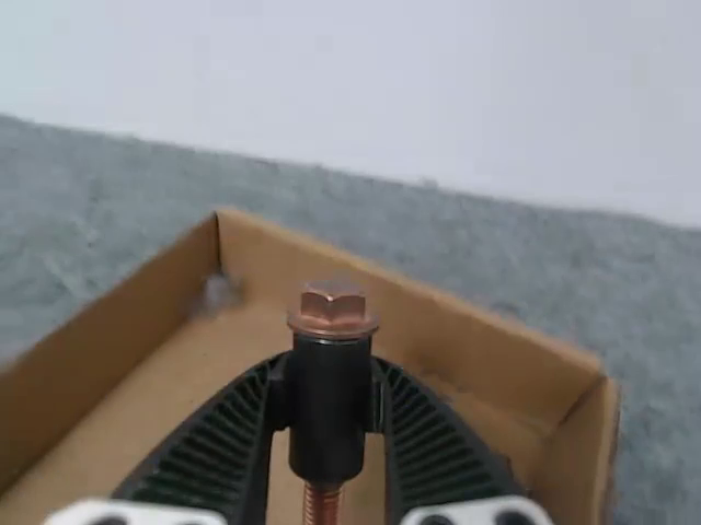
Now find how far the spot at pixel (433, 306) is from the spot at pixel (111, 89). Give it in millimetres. 316 millimetres
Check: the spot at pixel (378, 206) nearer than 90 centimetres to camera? Yes
